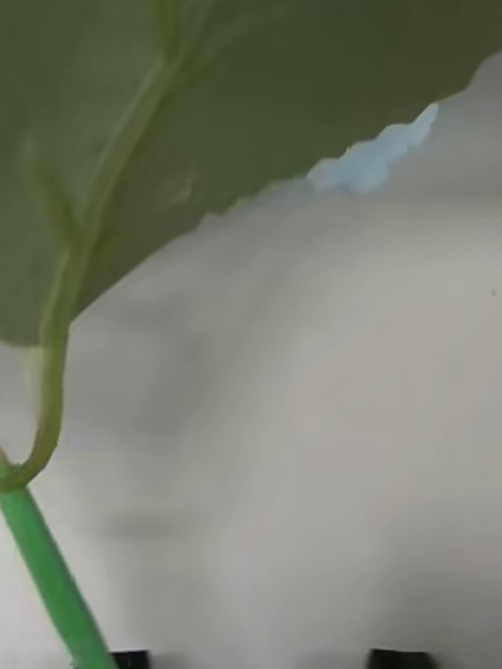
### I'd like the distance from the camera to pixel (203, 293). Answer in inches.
4.5 in or so.

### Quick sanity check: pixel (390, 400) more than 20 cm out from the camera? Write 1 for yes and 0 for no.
0

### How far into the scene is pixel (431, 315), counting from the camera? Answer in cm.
I'd estimate 11.1 cm.

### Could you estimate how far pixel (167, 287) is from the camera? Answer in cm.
I'd estimate 11.5 cm.

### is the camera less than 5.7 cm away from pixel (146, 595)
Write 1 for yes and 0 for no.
0

